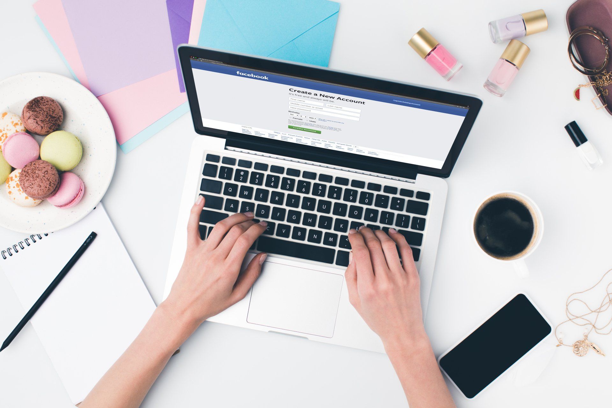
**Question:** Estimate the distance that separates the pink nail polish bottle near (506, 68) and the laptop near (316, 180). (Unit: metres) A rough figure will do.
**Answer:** Roughly 0.27 m

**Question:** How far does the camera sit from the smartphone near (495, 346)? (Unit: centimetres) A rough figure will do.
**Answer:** Roughly 53 cm

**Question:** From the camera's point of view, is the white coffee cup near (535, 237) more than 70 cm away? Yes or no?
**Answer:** No

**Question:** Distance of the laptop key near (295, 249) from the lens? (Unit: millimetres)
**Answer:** Roughly 521 mm

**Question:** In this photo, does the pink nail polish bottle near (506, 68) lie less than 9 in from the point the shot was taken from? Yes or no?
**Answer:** No

